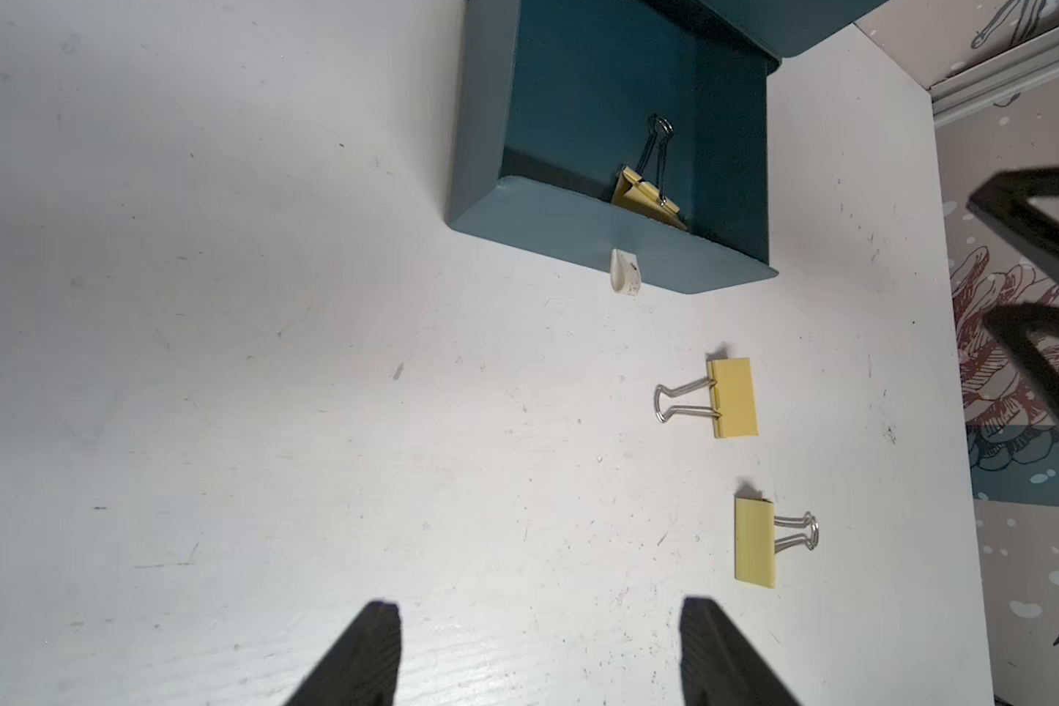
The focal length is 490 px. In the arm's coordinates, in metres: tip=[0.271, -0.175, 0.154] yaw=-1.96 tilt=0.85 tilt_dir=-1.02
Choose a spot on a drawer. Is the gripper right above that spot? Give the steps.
Drawer: at (577, 60)
Going straight down, the gripper lands at: (355, 517)
Error right in the image ≈ 0.116 m
Error up in the image ≈ 0.250 m
Image right, in the arm's axes = (cos(yaw), sin(yaw)) = (cos(-1.96), sin(-1.96)) = (-0.379, -0.925)
Image up, in the arm's axes = (-sin(yaw), cos(yaw)) = (0.925, -0.379)
Move = error right * image right + error up * image up = 0.116 * (-0.379, -0.925) + 0.250 * (0.925, -0.379) = (0.187, -0.202) m
Target = tip + move = (0.271, -0.175) + (0.187, -0.202) = (0.458, -0.377) m
Length of the move = sqrt(0.187^2 + (-0.202)^2) = 0.275 m
Lined up (within 0.02 m)? 0.275 >= 0.02, so no
